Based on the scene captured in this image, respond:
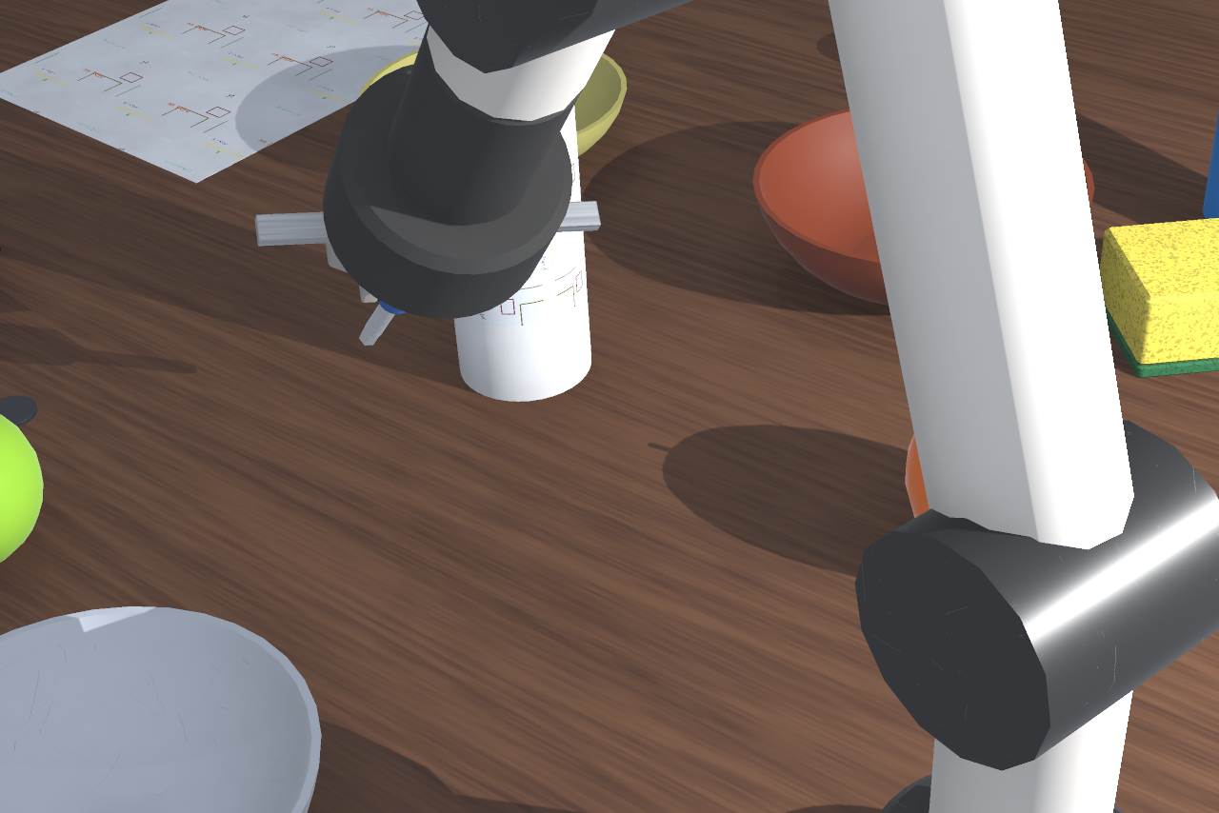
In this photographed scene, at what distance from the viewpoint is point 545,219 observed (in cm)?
63.0

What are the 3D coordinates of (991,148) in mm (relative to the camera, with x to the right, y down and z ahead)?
(86, -58, 410)

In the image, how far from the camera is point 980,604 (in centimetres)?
44.3

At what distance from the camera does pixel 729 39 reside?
109.9cm

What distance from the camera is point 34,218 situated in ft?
3.16

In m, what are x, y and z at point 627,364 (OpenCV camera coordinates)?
(0.008, -0.019, 0.826)

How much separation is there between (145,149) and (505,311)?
1.110ft

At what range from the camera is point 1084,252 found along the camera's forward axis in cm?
43.0

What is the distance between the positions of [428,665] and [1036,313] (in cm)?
32.1

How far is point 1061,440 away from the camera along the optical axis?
1.433 feet

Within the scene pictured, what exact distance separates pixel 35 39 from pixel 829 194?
0.54 meters

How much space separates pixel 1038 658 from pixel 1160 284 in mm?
391

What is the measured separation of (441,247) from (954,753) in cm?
24.2

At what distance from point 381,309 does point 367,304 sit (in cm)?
13.8

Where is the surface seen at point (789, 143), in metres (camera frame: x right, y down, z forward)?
(0.088, -0.129, 0.893)

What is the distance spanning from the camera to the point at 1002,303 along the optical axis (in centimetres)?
42.3

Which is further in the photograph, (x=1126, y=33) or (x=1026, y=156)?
(x=1126, y=33)

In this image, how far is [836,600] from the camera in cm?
69.1

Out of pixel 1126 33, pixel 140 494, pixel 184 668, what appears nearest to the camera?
pixel 184 668

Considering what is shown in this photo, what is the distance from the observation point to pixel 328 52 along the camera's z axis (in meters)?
1.11

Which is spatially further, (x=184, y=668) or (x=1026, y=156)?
(x=184, y=668)

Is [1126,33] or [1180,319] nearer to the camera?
[1180,319]

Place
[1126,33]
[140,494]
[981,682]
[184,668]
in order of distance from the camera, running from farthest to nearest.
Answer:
[1126,33] > [140,494] > [184,668] > [981,682]
